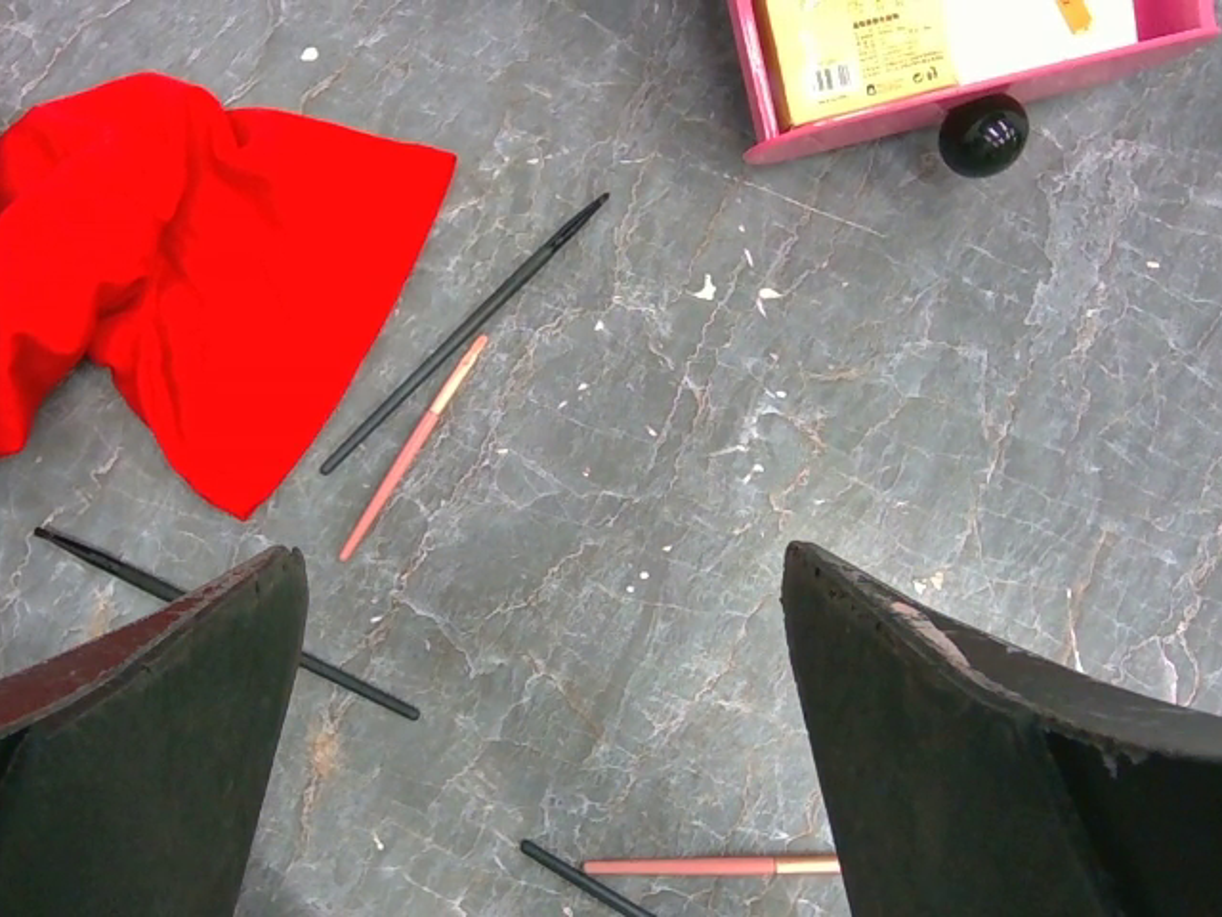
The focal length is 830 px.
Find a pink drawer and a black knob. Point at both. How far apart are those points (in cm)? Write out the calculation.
Pink drawer: pixel (1154, 52), depth ~ 30.6 cm
Black knob: pixel (986, 125), depth ~ 29.9 cm
Gap across the image ~ 7.4 cm
Depth gap = 30.6 - 29.9 = 0.7 cm
Distance = sqrt(gap across the image**2 + depth gap**2) = sqrt(7.4**2 + 0.7**2) = 7.4 cm
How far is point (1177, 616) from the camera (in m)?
0.307
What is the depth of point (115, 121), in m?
0.334
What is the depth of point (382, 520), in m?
0.319
